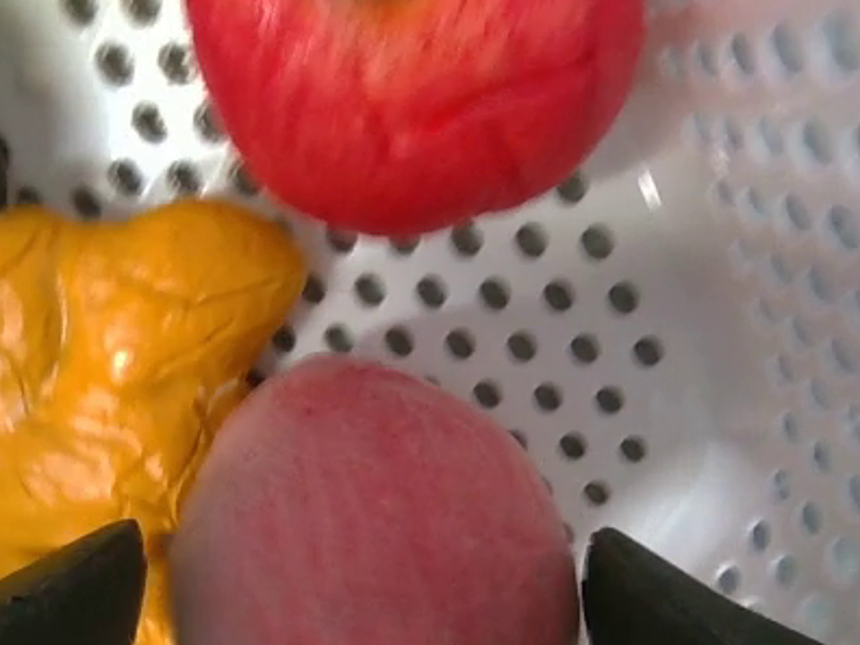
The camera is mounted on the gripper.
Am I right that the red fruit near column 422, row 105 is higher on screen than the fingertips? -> yes
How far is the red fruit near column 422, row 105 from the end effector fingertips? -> 7.7 cm
